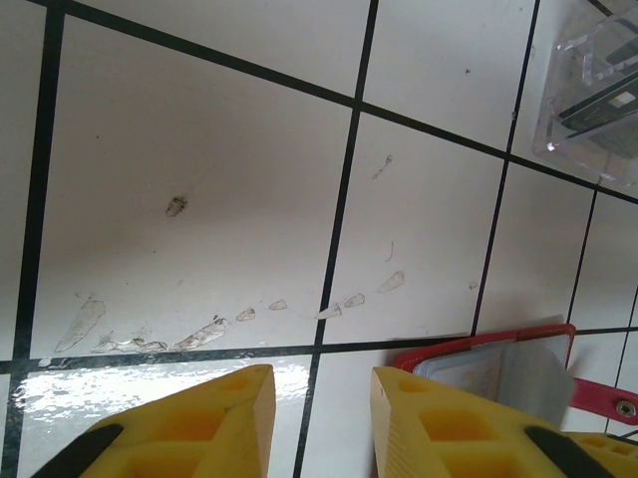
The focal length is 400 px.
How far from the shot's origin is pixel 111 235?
0.386 feet

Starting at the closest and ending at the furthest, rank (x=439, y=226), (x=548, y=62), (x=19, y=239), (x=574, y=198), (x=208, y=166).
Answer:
(x=19, y=239), (x=208, y=166), (x=439, y=226), (x=548, y=62), (x=574, y=198)

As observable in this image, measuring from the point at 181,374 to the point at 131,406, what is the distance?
0.018 meters

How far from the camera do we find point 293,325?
0.509 feet

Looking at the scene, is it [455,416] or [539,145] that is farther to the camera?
[539,145]

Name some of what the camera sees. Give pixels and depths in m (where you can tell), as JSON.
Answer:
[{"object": "clear plastic tray", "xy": [569, 139]}, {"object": "dark card", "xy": [598, 104], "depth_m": 0.201}]

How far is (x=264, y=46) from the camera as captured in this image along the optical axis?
13.3 centimetres

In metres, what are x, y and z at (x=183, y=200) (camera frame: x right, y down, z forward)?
(-0.043, -0.013, 0.127)

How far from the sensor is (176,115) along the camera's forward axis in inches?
4.80

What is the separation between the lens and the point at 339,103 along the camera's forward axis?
15.1 cm

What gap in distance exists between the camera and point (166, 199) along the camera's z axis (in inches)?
4.89

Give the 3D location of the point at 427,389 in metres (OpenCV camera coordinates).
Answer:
(0.021, 0.028, 0.075)

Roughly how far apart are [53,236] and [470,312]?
18.9cm

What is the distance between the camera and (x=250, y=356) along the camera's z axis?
0.148 metres

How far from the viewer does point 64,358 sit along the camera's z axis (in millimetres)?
116

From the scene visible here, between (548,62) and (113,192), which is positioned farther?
(548,62)

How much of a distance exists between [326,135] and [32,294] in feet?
0.354

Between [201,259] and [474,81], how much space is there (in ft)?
0.490
